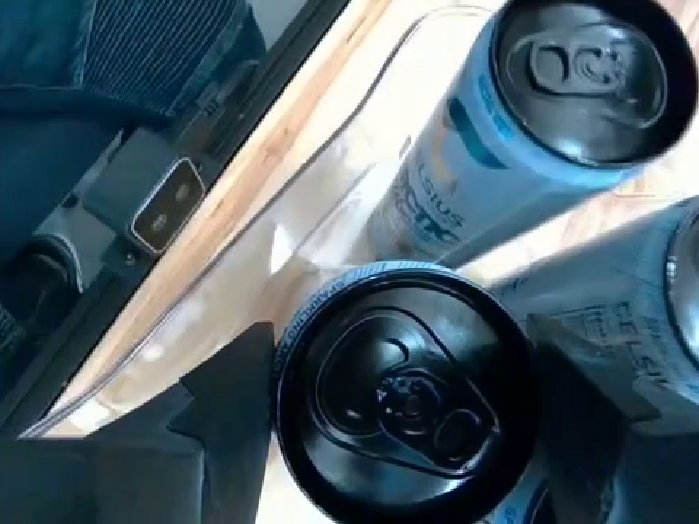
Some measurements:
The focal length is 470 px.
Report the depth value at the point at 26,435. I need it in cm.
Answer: ~22.3 cm
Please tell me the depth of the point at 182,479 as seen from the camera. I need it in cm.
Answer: ~5.5 cm
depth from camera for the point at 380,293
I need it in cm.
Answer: ~9.2 cm
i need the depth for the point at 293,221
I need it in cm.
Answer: ~26.3 cm
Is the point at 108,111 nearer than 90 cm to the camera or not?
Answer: Yes
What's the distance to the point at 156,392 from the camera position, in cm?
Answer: ~23.5 cm
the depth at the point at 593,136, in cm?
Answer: ~11.3 cm
